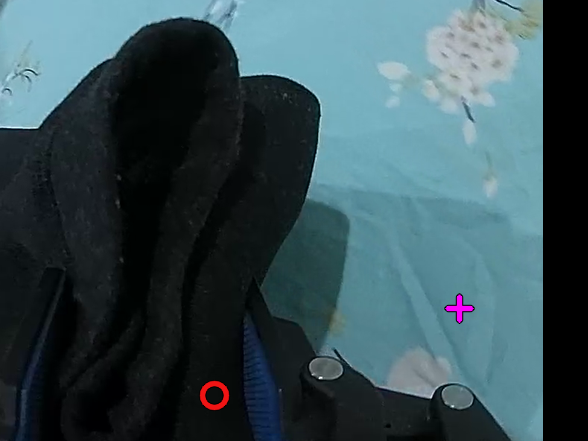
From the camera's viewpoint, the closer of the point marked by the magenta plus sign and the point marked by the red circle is the point marked by the red circle.
